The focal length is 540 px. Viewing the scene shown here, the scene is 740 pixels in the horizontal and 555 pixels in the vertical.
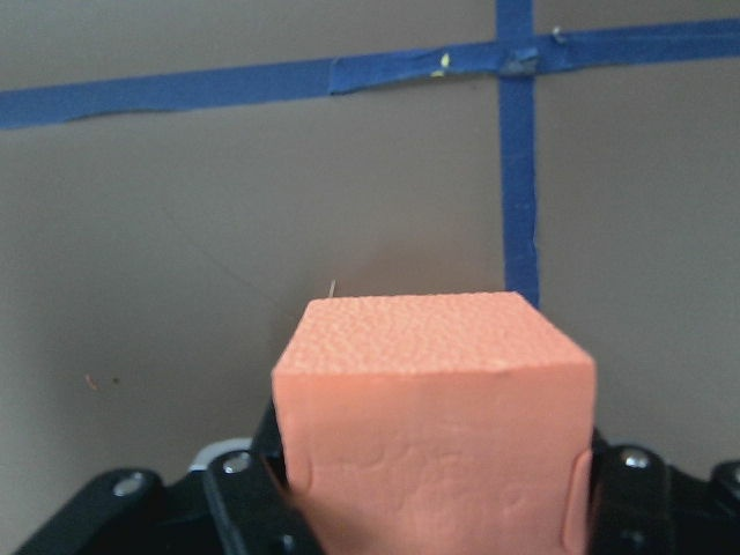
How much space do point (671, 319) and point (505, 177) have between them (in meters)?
0.065

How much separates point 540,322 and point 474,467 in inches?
1.63

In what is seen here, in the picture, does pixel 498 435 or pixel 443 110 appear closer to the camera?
pixel 498 435

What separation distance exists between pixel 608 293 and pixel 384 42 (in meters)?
0.095

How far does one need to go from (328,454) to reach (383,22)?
0.110m

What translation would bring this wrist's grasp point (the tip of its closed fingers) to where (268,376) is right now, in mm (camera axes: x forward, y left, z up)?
(4, 45, 8)

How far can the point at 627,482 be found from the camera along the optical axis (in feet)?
0.322

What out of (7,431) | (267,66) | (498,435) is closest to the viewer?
(498,435)

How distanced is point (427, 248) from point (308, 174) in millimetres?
40

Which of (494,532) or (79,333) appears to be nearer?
(494,532)

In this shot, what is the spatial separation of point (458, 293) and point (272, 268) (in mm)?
55

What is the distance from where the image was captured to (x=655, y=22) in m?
0.144

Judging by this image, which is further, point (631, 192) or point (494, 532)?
point (631, 192)

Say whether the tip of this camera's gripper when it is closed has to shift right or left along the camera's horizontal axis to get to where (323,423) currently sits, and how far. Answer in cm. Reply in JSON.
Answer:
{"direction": "left", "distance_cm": 2.2}

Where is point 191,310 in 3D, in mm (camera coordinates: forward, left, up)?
(159, 55, -10)

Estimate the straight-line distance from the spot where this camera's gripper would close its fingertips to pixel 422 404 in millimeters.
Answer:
59

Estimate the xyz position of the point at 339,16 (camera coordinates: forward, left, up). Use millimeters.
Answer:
(144, 11, 69)

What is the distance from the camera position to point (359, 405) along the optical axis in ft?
0.334

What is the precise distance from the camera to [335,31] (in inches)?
5.70

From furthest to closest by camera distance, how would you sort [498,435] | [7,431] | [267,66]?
[7,431] > [267,66] > [498,435]

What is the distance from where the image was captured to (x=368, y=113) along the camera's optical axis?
0.149 metres

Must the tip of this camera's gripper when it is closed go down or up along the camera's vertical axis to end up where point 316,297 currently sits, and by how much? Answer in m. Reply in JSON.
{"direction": "up", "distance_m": 0.032}

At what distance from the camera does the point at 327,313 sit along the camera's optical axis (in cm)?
14.0

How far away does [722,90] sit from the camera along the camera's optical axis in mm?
147

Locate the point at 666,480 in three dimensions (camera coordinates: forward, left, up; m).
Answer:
(0.098, -0.052, -0.037)

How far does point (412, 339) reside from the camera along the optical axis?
0.118 m

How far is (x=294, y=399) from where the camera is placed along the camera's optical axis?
0.334ft
